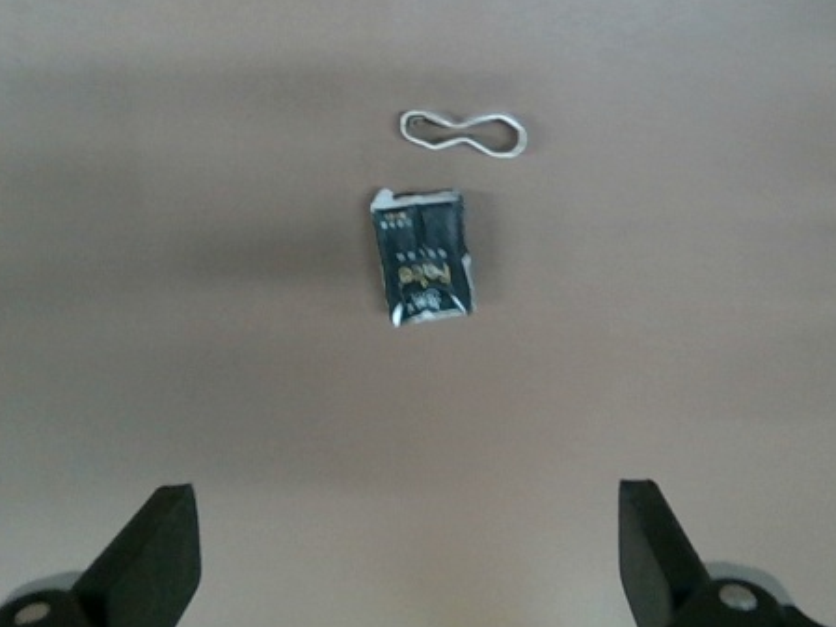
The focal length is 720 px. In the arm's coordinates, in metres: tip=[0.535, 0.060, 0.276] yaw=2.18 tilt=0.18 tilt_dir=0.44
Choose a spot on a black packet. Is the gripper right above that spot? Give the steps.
Black packet: at (418, 226)
Spot straight below the gripper: (446, 207)
Offset right in the image ≈ -0.016 m
Offset up in the image ≈ -0.011 m
Image right, in the arm's axes = (cos(yaw), sin(yaw)) = (cos(2.18), sin(2.18)) = (-0.572, 0.820)
Image up, in the arm's axes = (-sin(yaw), cos(yaw)) = (-0.820, -0.572)
Move = offset right × image right + offset up × image up = -0.016 × (-0.572, 0.820) + (-0.011) × (-0.820, -0.572) = (0.018, -0.007) m
Goal = tip + move = (0.535, 0.060) + (0.018, -0.007) = (0.553, 0.053) m
Distance to move = √(0.018² + (-0.007)²) = 0.019 m
Lined up (within 0.02 m)? 0.019 < 0.02, so yes
